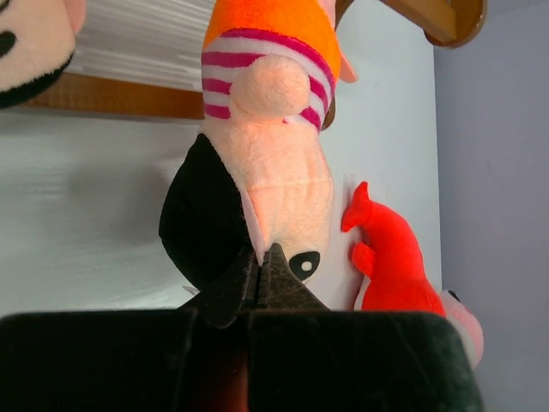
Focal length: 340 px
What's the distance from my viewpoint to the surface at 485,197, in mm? approximately 633 millimetres
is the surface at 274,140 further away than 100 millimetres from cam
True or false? true
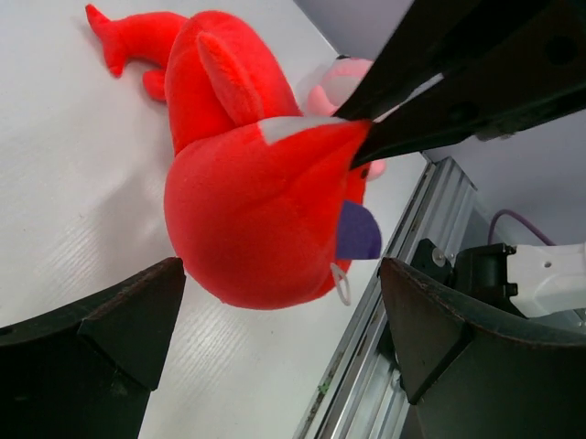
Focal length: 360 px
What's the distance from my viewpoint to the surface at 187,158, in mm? approximately 155 millimetres
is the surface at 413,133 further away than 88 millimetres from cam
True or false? true
